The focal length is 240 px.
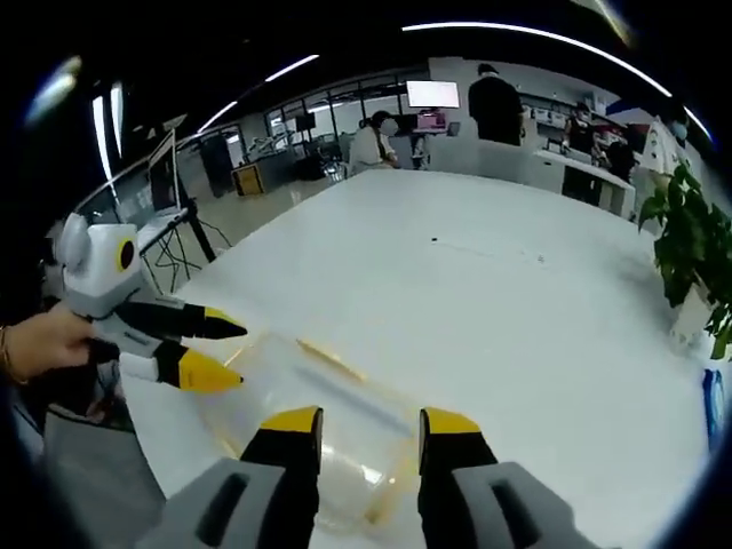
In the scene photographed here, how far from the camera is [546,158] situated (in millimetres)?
1659

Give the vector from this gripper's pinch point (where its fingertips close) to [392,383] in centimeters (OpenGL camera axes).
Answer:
(1.4, -3.8, -10.3)

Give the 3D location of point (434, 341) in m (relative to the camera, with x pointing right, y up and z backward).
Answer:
(0.076, -0.057, -0.263)

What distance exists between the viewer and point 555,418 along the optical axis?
15.9 cm

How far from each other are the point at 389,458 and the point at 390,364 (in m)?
0.102

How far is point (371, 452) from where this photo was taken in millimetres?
179

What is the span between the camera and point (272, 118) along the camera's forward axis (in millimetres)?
4330

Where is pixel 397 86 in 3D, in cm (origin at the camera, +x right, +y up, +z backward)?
(56.4, 387.0, -328.9)

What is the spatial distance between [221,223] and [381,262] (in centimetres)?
347.1

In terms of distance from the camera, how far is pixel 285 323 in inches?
12.51

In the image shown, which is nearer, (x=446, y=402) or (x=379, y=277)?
(x=446, y=402)

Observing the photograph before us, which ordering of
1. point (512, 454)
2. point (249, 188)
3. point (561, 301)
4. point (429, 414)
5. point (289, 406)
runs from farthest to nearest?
point (249, 188) → point (561, 301) → point (289, 406) → point (512, 454) → point (429, 414)

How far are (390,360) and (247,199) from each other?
14.566ft

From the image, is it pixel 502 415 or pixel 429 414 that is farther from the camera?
pixel 502 415

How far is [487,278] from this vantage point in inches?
12.87

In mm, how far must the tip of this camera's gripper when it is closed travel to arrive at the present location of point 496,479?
87

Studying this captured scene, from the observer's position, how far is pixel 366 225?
1.664 ft

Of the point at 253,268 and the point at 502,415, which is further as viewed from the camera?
the point at 253,268

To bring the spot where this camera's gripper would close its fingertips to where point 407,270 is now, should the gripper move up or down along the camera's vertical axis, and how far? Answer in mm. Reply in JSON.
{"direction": "up", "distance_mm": 88}

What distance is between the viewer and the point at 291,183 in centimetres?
390.8

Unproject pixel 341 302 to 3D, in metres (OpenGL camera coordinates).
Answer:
(-0.036, -0.016, -0.335)

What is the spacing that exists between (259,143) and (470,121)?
388.3cm

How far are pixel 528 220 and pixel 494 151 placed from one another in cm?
52.0

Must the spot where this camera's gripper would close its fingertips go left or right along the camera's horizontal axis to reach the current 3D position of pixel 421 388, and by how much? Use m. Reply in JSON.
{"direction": "right", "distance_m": 0.042}

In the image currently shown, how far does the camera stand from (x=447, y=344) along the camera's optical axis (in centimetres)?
25.5

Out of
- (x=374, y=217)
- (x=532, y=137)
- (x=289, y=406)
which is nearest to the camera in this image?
(x=289, y=406)

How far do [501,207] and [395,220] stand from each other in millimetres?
282
